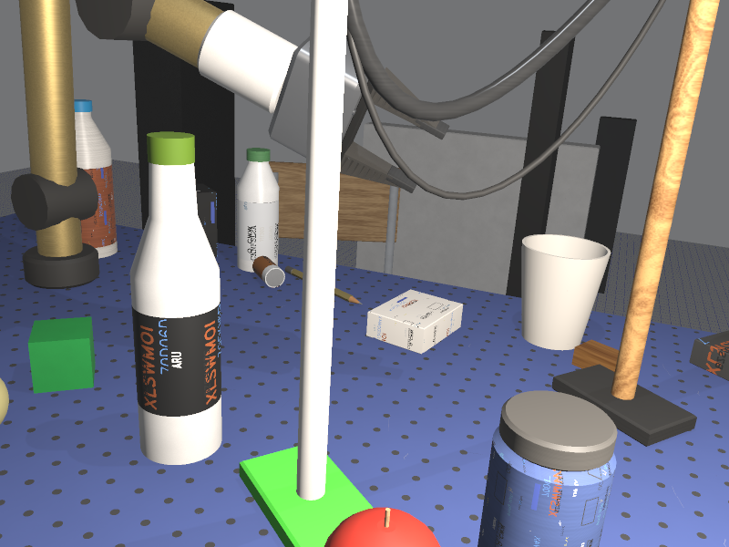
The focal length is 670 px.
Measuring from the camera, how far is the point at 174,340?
0.453 meters

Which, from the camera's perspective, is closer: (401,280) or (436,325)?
(436,325)

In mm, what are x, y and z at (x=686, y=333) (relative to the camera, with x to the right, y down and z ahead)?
(370, 68, 774)

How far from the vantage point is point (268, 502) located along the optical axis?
16.99 inches

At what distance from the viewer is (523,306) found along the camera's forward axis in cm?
72.3

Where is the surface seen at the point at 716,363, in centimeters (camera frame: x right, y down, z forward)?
(35.1, 9.0, 67.3)

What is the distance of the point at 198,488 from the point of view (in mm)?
463

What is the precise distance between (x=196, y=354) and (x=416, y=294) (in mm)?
345

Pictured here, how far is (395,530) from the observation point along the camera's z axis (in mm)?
343

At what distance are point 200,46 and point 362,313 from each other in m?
0.357

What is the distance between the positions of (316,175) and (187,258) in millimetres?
128

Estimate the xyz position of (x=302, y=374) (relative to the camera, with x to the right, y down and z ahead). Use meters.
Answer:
(-0.037, 0.061, 0.408)

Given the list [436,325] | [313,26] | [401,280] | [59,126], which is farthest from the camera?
[401,280]

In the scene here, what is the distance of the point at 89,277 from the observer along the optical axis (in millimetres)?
806

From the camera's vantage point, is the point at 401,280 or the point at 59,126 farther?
the point at 401,280

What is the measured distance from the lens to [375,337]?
0.708 metres

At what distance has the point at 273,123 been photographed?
1.792 feet

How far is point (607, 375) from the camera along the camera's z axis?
2.061ft

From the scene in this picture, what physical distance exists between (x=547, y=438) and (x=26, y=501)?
1.095 feet

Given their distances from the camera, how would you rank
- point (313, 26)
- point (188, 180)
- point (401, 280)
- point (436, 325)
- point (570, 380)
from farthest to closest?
point (401, 280)
point (436, 325)
point (570, 380)
point (188, 180)
point (313, 26)

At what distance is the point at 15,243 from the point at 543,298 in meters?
0.715

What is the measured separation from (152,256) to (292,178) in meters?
1.698

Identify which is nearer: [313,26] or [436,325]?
[313,26]
